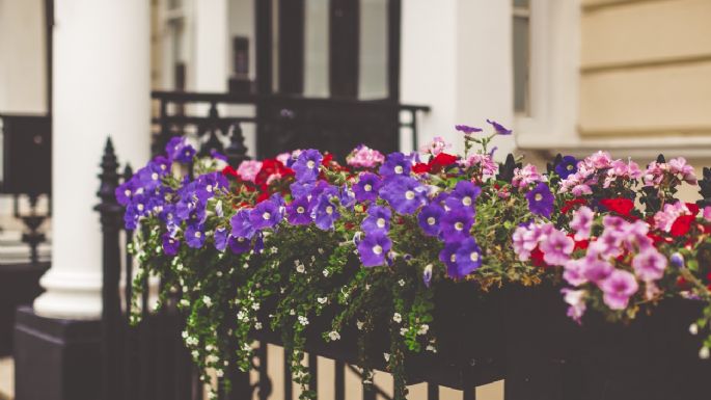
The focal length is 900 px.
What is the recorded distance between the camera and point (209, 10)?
866cm

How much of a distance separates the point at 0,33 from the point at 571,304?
35.2 ft

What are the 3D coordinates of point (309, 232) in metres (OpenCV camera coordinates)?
(-0.12, 0.08, 2.27)

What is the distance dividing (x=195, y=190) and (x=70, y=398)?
191cm

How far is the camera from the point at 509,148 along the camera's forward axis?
527 cm

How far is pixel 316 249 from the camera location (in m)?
2.25

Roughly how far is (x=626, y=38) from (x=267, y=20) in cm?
413

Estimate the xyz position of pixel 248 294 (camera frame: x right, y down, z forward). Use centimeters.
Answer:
(-29, 26, 246)

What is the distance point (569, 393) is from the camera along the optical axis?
5.78ft

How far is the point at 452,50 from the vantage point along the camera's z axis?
5094mm

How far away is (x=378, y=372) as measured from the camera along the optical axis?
442 centimetres

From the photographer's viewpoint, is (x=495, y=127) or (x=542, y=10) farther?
(x=542, y=10)

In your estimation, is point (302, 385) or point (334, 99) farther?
point (334, 99)

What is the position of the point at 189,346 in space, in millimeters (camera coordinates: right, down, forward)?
(-538, 474, 2898)

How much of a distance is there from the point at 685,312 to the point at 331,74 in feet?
22.3

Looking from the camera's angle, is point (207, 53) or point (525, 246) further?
point (207, 53)

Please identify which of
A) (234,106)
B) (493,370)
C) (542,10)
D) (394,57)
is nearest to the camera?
(493,370)

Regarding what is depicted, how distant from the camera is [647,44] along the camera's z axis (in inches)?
193

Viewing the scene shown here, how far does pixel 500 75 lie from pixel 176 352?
2.74 metres

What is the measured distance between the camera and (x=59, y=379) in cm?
408

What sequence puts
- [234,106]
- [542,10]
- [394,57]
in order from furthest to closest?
[234,106] > [394,57] > [542,10]

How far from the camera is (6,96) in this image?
10.8m

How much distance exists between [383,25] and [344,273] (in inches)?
239
